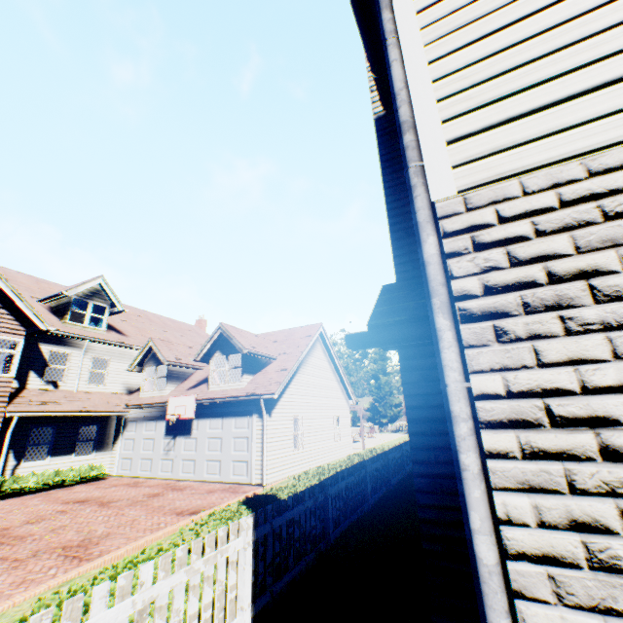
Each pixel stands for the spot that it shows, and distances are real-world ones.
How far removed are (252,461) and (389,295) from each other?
11747mm

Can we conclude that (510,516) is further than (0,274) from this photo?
No

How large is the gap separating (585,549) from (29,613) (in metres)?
7.53

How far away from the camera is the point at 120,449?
653 inches

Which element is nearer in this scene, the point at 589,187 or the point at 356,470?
the point at 589,187

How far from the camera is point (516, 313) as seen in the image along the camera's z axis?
1.40 m

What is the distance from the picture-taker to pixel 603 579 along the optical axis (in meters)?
1.07

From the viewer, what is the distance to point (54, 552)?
6.99 m

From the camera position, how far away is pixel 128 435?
1661cm

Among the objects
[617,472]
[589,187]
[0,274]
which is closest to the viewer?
[617,472]

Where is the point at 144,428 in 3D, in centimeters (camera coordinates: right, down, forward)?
(-868, 610, 1620)

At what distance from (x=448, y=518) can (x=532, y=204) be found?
8.21ft

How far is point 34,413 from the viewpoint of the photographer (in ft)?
42.5

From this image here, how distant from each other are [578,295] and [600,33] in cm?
140

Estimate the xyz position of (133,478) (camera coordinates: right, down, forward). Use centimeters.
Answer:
(-882, 829, 1546)

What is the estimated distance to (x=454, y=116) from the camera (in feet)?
5.94

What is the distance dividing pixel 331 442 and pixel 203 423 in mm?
7632

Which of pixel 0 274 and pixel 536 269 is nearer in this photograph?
pixel 536 269

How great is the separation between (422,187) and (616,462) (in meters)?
1.53

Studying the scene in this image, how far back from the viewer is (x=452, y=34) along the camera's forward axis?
198 cm

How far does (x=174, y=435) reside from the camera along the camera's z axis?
1517 cm

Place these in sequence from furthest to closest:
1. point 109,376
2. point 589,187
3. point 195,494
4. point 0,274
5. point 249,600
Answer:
point 109,376
point 0,274
point 195,494
point 249,600
point 589,187

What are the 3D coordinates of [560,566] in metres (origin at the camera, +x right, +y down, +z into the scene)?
(0.90, 0.92, 1.12)
